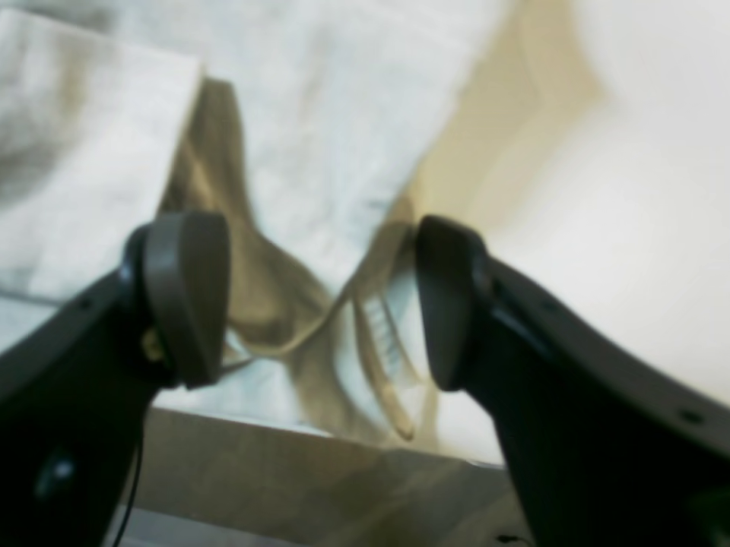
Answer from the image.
[request] distance from the spot at pixel column 588, row 347 to the spot at pixel column 555, row 145? [cm] Leave out the unit.
[reply] 7.2
[request] Okay, the spot at pixel column 26, row 49 versus the spot at pixel column 693, row 338: which one's closer to the camera?
[reply] spot at pixel column 26, row 49
[request] Need the closer of the spot at pixel column 490, row 454 and the spot at pixel column 555, row 145 to the camera.
[reply] spot at pixel column 555, row 145
